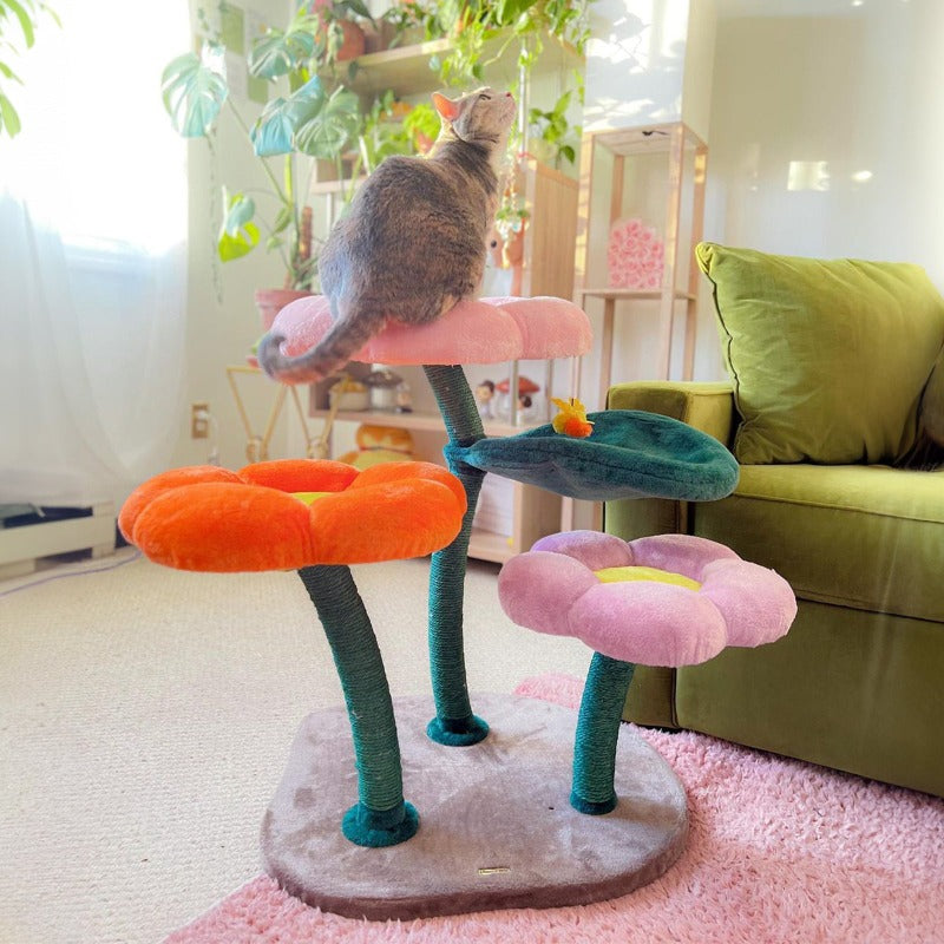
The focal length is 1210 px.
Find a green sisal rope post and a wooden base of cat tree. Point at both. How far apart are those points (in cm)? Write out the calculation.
Green sisal rope post: at (451, 574), depth ≈ 187.9 cm
Wooden base of cat tree: at (471, 819), depth ≈ 171.2 cm
Difference across the image ≈ 33.6 cm
Depth difference = 187.9 − 171.2 = 16.7 cm
Straight-line distance = √(difference across the image² + depth difference²) = √(33.6² + 16.7²) = 37.5 cm
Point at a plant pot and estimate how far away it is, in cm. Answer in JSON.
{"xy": [275, 302], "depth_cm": 305.4}
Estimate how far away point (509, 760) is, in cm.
186.8
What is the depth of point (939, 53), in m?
2.609
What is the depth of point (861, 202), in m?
2.727
